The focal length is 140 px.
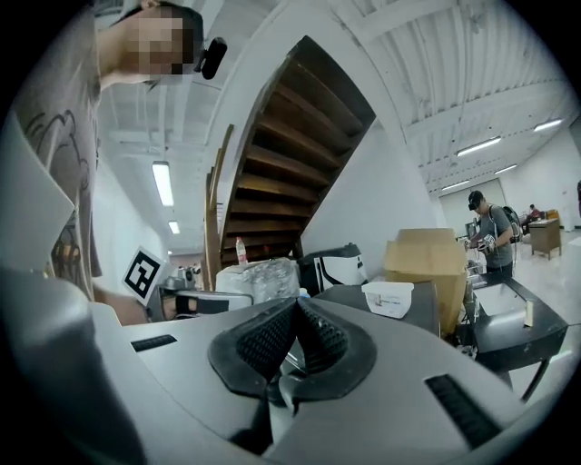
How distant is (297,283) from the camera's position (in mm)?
1058

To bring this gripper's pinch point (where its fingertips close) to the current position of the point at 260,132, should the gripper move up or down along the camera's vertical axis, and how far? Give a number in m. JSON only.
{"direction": "up", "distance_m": 0.854}

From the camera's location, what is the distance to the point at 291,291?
97.7cm

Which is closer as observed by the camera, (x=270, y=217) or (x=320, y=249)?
(x=270, y=217)

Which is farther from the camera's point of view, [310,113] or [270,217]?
[270,217]

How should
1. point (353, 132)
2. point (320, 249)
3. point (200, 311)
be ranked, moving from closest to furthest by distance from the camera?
point (200, 311)
point (353, 132)
point (320, 249)

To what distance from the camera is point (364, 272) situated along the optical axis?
1.380 m

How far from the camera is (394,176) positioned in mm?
1328

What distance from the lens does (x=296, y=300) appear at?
0.101 metres

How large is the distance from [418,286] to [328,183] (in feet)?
5.117

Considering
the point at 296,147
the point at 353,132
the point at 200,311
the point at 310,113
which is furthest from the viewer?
the point at 353,132

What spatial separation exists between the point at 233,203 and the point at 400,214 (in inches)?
71.07

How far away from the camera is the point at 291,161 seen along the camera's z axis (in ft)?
4.346

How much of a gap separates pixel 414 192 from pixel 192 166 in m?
2.952

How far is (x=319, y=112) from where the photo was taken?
41.70 inches

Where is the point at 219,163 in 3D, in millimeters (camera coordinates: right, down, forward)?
(-806, -713, 1237)

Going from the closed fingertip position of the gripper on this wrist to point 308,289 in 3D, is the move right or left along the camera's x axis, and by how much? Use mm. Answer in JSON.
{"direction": "right", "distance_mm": 139}

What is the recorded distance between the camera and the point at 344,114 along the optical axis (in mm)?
1135

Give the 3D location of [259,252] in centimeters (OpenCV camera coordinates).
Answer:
(-54.9, 32.7, 197.5)

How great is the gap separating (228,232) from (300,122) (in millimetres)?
1370

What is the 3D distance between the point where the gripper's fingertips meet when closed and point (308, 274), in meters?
1.418

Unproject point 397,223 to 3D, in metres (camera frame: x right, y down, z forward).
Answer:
(1.137, -0.080, 1.337)

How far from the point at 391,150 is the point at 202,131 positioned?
2.223 meters

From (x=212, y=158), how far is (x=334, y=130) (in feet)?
4.685

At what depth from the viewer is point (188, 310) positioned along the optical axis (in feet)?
0.456

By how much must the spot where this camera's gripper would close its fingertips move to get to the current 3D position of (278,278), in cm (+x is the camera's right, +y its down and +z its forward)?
(-12.1, 28.7, 83.7)

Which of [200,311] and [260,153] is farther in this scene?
[260,153]
